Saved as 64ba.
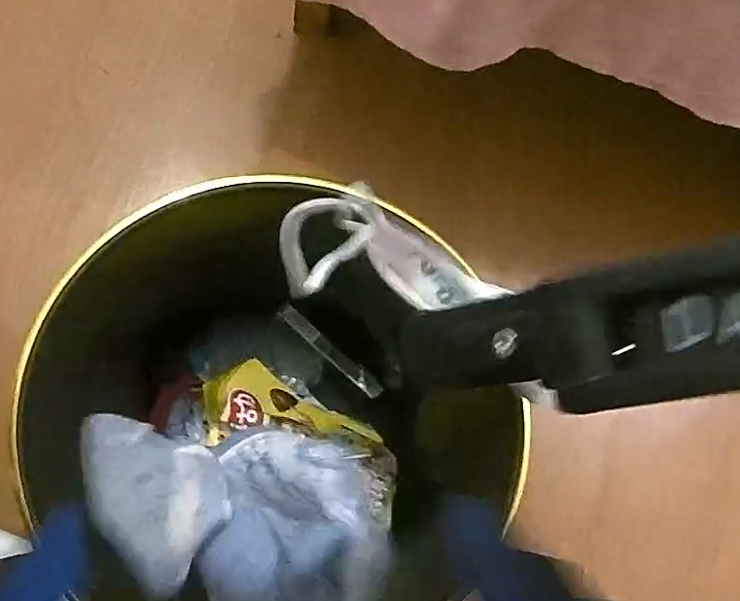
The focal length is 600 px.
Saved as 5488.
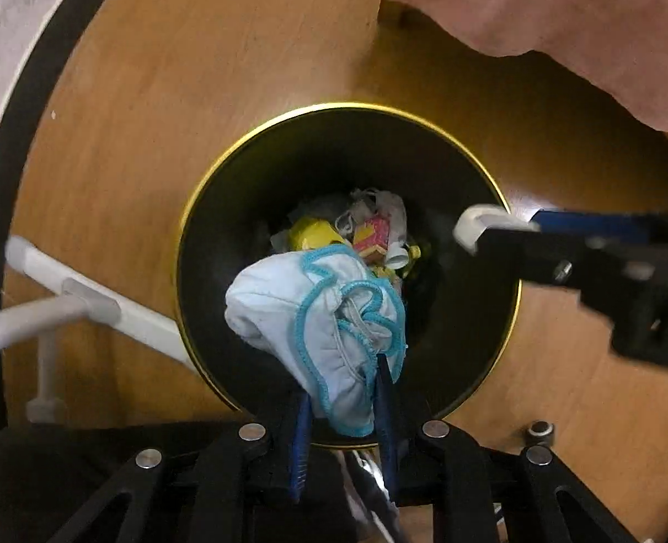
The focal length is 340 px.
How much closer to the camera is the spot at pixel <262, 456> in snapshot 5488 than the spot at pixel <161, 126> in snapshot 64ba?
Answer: 18.8 inches
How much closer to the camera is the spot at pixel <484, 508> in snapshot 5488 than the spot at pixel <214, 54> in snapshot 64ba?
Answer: 20.8 inches
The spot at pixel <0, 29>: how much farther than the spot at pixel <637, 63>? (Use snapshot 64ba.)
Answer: approx. 7.1 inches
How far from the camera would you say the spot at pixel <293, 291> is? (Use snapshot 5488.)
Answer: approx. 4.1 inches
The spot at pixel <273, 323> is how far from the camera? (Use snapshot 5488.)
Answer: approx. 3.9 inches
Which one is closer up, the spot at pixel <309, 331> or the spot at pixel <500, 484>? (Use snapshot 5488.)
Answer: the spot at pixel <500, 484>
